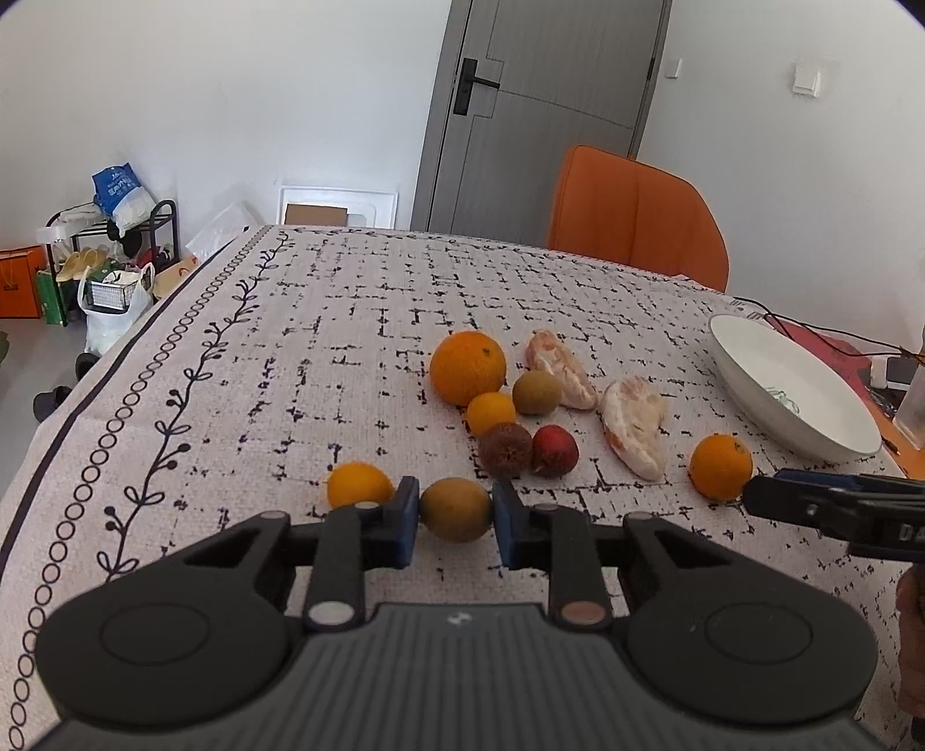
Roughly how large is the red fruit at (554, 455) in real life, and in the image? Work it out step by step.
Actual span: about 2.5 cm
Edges: (553, 478), (557, 425)
Apparent span = sqrt((557 - 553)^2 + (478 - 425)^2) = 53 px
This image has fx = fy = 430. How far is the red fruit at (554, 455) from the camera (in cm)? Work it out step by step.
Distance from the camera = focal length * actual span / apparent span = 430 * 2.5 / 53 = 20.3 cm
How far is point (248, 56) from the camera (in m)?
1.109
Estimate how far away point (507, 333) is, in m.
0.305
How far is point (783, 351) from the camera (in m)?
0.361
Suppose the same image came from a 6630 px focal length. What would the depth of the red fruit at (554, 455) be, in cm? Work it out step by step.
Distance from the camera = focal length * actual span / apparent span = 6630 * 2.5 / 53 = 312.7 cm
